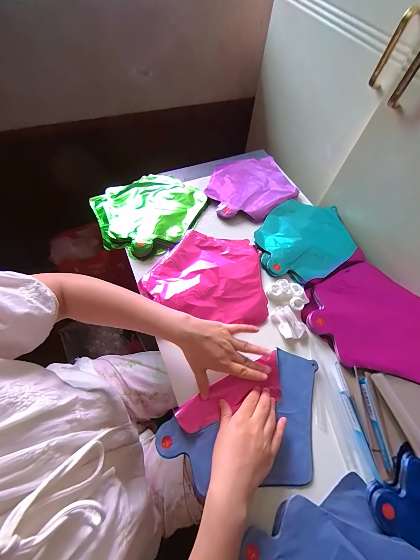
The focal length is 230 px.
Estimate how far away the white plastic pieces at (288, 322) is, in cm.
42.6
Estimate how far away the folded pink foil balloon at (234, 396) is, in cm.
36.8
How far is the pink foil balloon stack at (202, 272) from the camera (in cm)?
45.7
